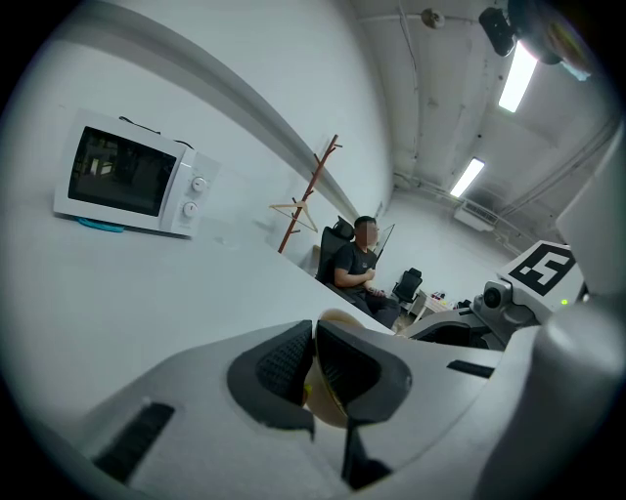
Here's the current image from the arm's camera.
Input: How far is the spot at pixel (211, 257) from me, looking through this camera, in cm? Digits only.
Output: 37.0
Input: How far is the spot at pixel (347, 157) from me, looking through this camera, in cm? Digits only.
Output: 145.4
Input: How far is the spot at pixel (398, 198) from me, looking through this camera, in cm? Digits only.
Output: 384.2
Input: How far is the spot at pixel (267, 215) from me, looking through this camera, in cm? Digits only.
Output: 119.6
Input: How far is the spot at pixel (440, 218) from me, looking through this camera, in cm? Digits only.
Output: 325.3
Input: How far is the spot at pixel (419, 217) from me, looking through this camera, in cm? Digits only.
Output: 353.9
